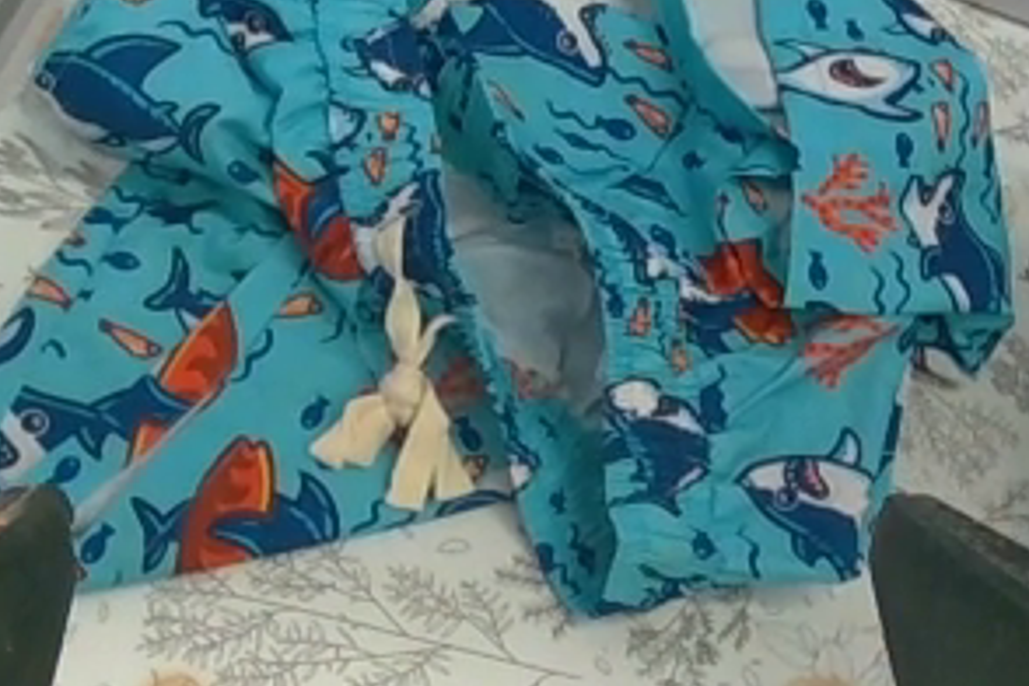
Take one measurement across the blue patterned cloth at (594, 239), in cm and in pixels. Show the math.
True size: about 39.6 cm
Endpoints: (28, 295), (1000, 200)
Size in pixels = sqrt((1000 - 28)^2 + (295 - 200)^2) = 977 px
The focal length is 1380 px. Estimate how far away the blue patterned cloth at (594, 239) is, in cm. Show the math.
Depth = focal length * true size / size in pixels = 1380 * 39.6 / 977 = 55.9 cm
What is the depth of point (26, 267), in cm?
52.4
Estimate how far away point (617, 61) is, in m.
0.587
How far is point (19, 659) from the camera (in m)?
0.134
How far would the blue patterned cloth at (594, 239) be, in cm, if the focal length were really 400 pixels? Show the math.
Depth = focal length * true size / size in pixels = 400 * 39.6 / 977 = 16.2 cm
